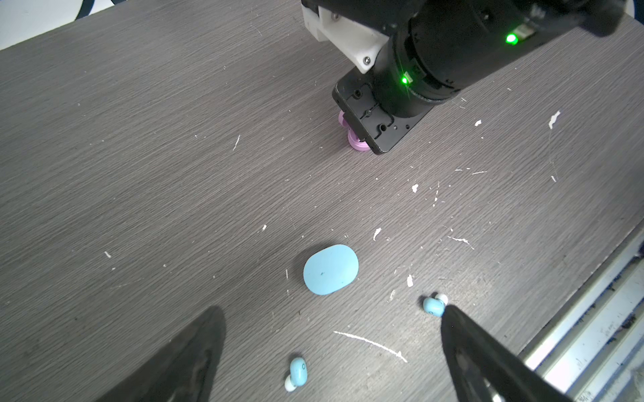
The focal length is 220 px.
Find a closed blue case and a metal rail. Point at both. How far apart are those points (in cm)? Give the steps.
Closed blue case: at (330, 269), depth ≈ 22.8 cm
Metal rail: at (592, 330), depth ≈ 24.1 cm
Difference across the image ≈ 28.9 cm
Depth difference = 24.1 − 22.8 = 1.3 cm
Total distance = √(difference across the image² + depth difference²) = √(28.9² + 1.3²) = 28.9 cm
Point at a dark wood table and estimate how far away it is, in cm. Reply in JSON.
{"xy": [139, 156], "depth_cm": 29.4}
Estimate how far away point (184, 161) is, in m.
0.292
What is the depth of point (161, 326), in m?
0.233
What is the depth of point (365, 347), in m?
0.231
